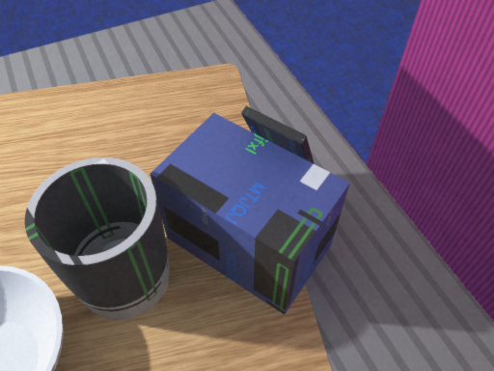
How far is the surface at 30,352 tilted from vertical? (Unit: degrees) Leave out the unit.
90
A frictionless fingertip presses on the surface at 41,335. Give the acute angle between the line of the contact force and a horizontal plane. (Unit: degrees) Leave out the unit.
51
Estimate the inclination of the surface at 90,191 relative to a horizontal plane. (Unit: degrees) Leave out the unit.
89
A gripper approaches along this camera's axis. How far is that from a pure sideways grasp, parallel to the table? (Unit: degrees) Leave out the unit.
53
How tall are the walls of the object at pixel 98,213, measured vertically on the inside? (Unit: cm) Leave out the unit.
7.7
